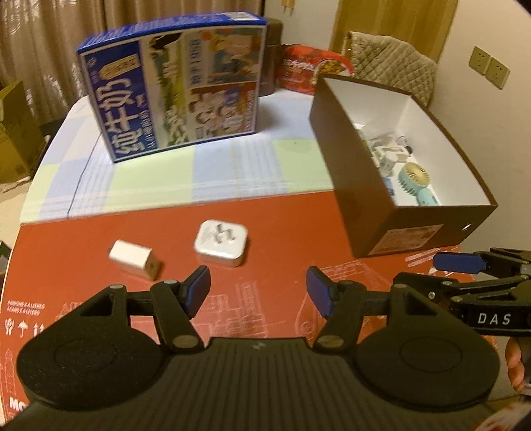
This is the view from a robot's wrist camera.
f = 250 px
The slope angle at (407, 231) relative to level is 89°.
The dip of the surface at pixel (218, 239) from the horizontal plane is 3°.
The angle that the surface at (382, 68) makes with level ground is 77°.
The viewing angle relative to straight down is 36°.
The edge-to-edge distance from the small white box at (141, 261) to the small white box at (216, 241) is 4.7 cm.
